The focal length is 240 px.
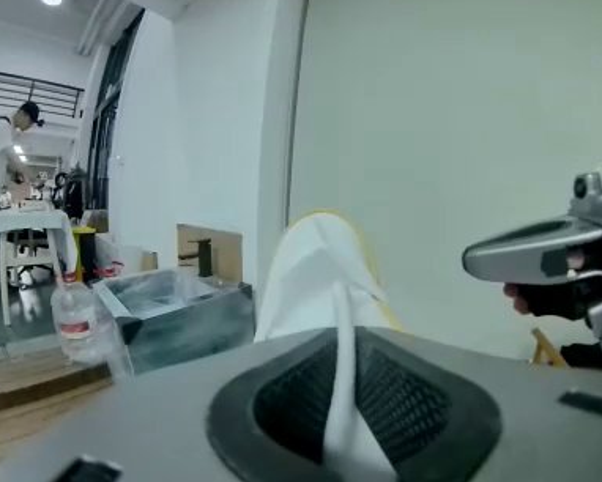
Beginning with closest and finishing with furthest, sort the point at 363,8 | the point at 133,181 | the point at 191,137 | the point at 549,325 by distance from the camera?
the point at 549,325
the point at 363,8
the point at 191,137
the point at 133,181

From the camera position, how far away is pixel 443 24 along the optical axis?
61.8 cm

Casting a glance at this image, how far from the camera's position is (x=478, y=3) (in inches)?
20.11

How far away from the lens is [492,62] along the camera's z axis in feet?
1.82

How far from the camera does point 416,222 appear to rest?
0.82 meters

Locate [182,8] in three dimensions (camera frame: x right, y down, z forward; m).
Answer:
(-1.086, -1.845, 1.356)

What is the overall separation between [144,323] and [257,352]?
2.472 ft

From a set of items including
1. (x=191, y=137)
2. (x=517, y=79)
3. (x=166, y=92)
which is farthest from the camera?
(x=166, y=92)

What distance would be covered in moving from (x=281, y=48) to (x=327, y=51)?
8.81 inches

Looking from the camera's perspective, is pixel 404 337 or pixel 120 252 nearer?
pixel 404 337

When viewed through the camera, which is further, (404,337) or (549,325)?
(549,325)

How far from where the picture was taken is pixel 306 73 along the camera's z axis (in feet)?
3.28

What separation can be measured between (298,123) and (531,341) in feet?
4.48

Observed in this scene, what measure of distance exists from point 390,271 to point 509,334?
0.53m

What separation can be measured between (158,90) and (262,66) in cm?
123.4

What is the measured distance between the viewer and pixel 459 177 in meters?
0.71

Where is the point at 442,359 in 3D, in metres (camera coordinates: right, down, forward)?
(0.046, 0.042, 0.069)

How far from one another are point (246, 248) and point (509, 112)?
118.7 cm

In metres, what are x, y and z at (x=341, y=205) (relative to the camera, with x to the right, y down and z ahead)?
(0.167, -0.148, 0.978)

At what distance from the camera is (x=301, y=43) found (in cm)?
99.9

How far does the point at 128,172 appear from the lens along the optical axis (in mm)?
1958

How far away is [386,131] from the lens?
2.731 feet

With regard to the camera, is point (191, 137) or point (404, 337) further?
point (191, 137)
